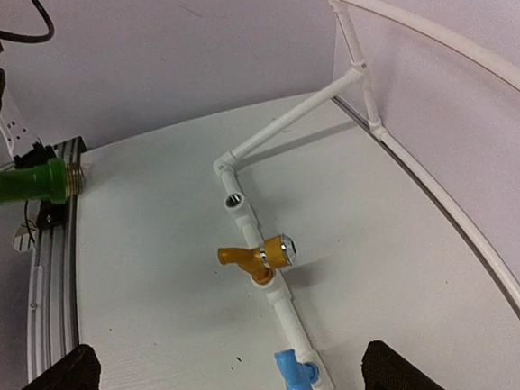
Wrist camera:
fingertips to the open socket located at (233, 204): 429 millimetres.
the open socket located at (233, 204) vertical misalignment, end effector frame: 139 millimetres down.
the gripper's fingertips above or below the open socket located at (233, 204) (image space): Below.
